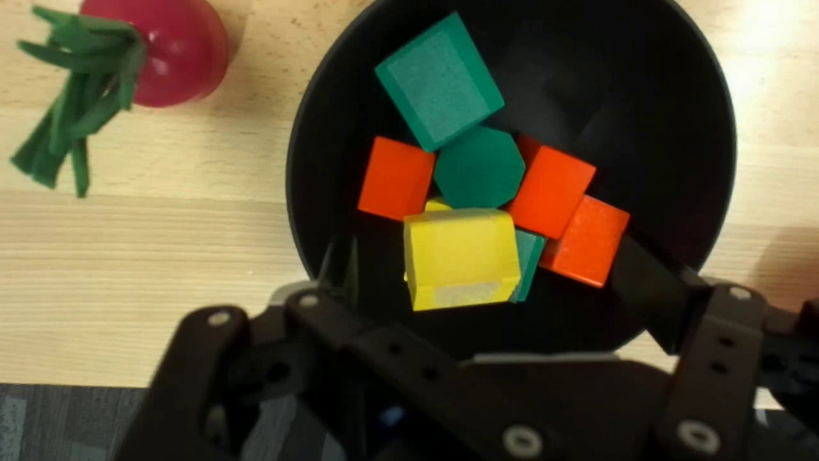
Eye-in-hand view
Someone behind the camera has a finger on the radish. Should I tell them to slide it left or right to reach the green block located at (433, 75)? right
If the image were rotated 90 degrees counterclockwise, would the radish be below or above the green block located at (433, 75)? below
